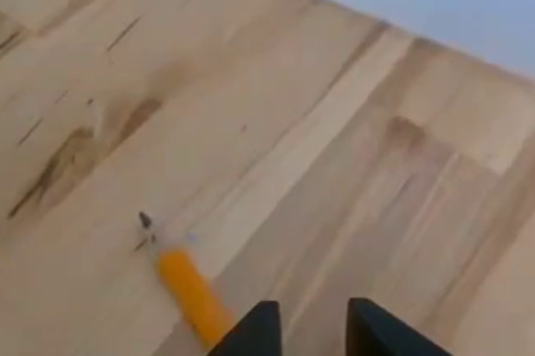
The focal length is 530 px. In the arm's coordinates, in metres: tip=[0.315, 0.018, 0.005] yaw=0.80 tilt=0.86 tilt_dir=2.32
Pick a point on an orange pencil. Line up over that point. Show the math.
Orange pencil: at (217, 319)
Where the gripper would land: (301, 339)
Gap right in the picture ≈ -0.020 m
Gap up in the picture ≈ 0.003 m
Picture right, in the arm's axes = (cos(yaw), sin(yaw)) = (cos(0.80), sin(0.80)) = (0.697, 0.717)
Picture up, in the arm's axes = (-sin(yaw), cos(yaw)) = (-0.717, 0.697)
Move = gap right × picture right + gap up × picture up = -0.020 × (0.697, 0.717) + 0.003 × (-0.717, 0.697) = (-0.016, -0.012) m
New position = tip + move = (0.315, 0.018) + (-0.016, -0.012) = (0.299, 0.006) m
Distance to move = √((-0.016)² + (-0.012)²) = 0.02000 m
Already lined up (within 0.02 m)? 0.02000 ≥ 0.02, so no
